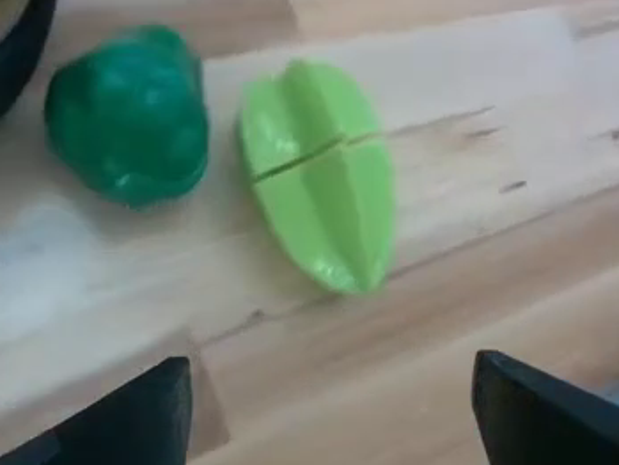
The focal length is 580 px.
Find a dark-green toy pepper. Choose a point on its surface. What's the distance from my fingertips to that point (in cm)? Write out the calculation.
Where the fingertips would meet: at (330, 380), depth: about 11.0 cm
Dark-green toy pepper: at (123, 110), depth: about 15.7 cm
Ahead = object depth - fingertip depth = 15.7 - 11.0 = 4.7 cm
Right of the fingertips: about -5.2 cm
Down from the fingertips: about -6.5 cm
Total distance = sqrt(ahead^2 + right^2 + down^2) = sqrt(4.7^2 + (-5.2)^2 + (-6.5)^2) = 9.6 cm
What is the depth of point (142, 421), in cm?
8.0
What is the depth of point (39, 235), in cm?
18.1
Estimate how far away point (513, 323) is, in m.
0.234
